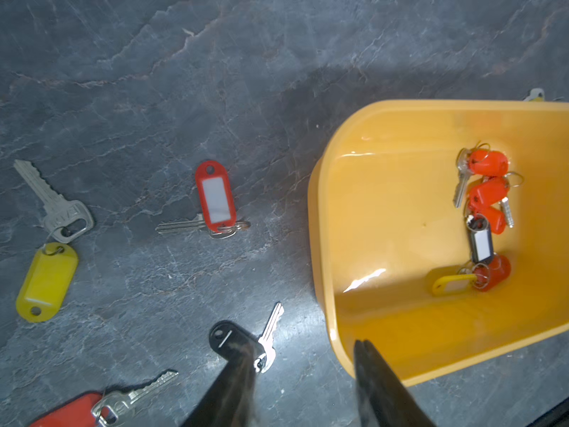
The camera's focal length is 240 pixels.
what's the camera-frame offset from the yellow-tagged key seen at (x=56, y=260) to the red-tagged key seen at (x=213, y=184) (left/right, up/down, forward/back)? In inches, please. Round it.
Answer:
Right 4 in; up 2 in; forward 1 in.
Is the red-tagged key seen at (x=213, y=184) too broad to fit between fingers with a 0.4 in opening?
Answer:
Yep.
